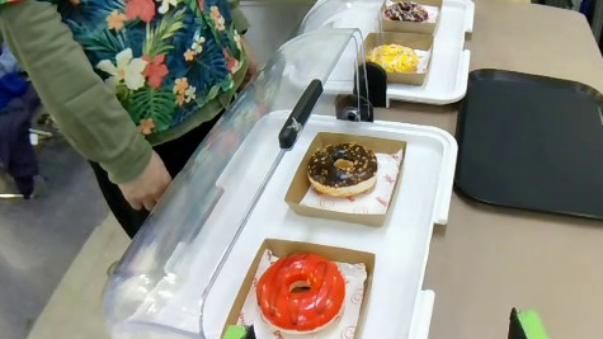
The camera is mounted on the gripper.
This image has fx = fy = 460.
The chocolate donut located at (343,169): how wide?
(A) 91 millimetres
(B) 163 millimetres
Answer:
(A)
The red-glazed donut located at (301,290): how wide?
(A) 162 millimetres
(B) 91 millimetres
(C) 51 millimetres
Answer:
(B)
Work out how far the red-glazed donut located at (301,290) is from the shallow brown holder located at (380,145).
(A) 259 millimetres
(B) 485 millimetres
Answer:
(A)
